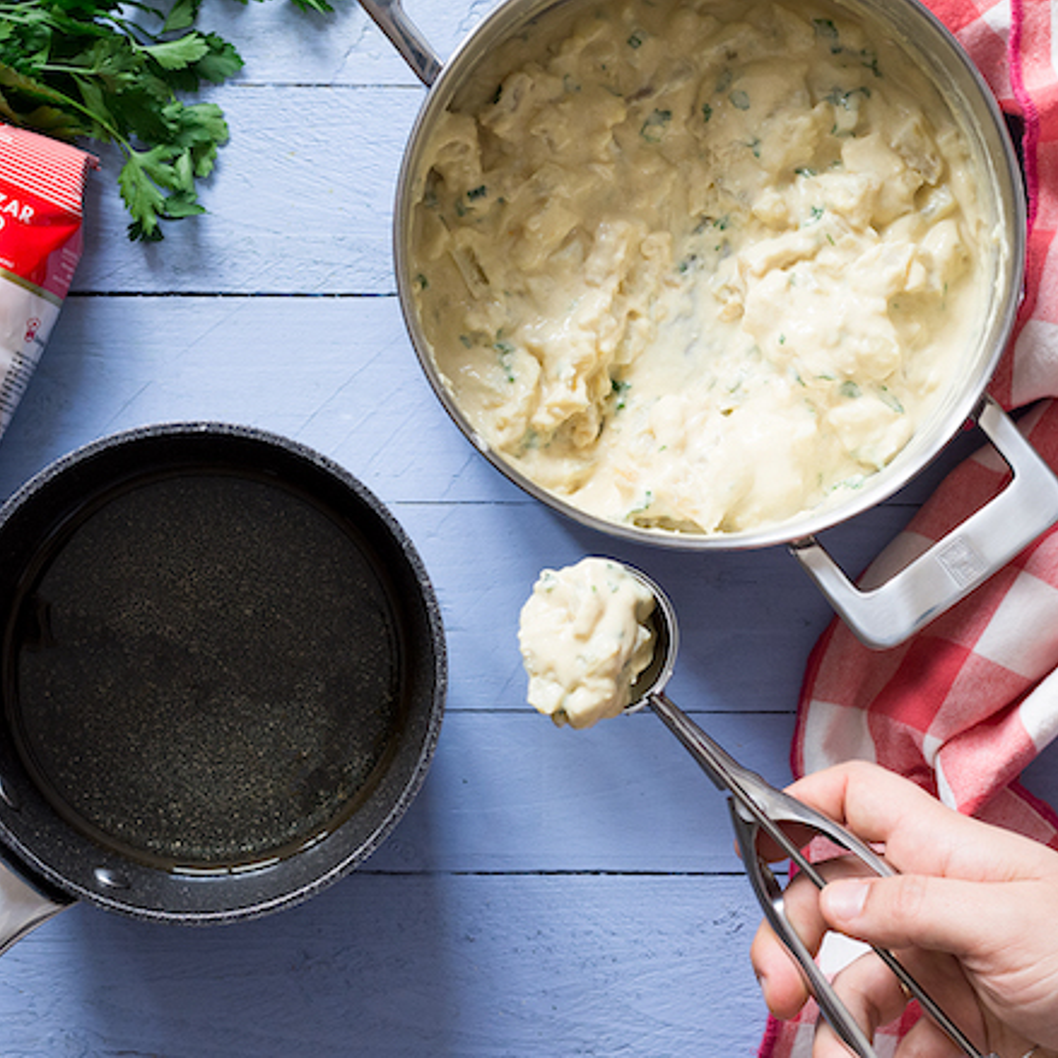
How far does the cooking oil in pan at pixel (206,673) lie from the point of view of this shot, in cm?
54.7 cm
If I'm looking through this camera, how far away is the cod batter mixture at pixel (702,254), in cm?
53.4 cm
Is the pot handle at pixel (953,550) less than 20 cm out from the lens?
Nope
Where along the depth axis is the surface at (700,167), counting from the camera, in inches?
21.0 in
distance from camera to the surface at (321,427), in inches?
21.9 in
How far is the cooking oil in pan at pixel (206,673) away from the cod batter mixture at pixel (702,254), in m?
0.217 m
